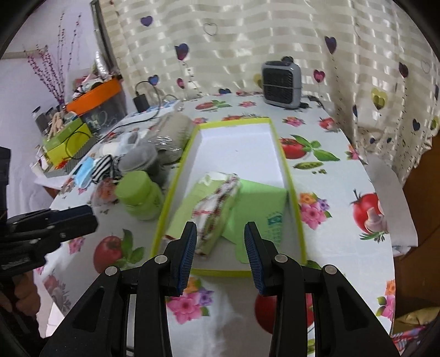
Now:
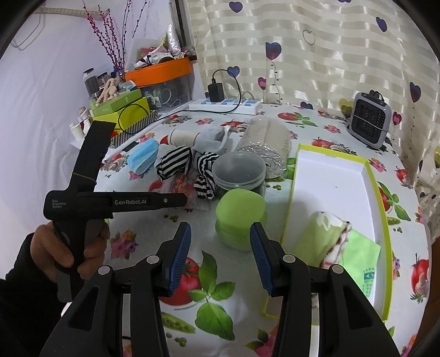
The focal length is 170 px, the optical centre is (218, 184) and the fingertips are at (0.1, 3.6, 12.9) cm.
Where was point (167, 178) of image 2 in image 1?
[98, 183]
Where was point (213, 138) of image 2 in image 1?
[126, 142]
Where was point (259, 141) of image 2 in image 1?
[155, 134]
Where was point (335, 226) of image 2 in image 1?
[218, 180]
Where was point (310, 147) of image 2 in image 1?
[210, 124]
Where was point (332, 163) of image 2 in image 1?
[236, 132]
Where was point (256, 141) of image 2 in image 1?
[153, 134]
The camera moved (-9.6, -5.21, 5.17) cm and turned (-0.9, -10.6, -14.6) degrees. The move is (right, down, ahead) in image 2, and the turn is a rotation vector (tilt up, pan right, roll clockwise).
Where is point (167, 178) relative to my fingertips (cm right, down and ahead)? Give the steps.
Match in image 1: (98, 183)
Lens distortion: too large to triangulate
Depth by eye ≈ 27.8 cm
Right of the camera ≈ -8.7 cm
Down from the camera ≈ -1.0 cm
Offset = (right, down, depth) - fingertips = (-8.7, -1.0, 27.8) - (0.1, 3.6, 12.9) = (-8.8, -4.6, 14.9) cm
Between the fingers? no
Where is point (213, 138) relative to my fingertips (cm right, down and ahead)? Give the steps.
Match in image 1: (126, 142)
Lens distortion: too large to triangulate
Depth by eye ≈ 28.9 cm
Right of the camera ≈ -0.9 cm
Down from the camera ≈ -8.1 cm
Offset = (right, down, depth) - fingertips = (-0.9, -8.1, 28.9) - (0.1, 3.6, 12.9) = (-1.0, -11.7, 16.0) cm
Between the fingers? no
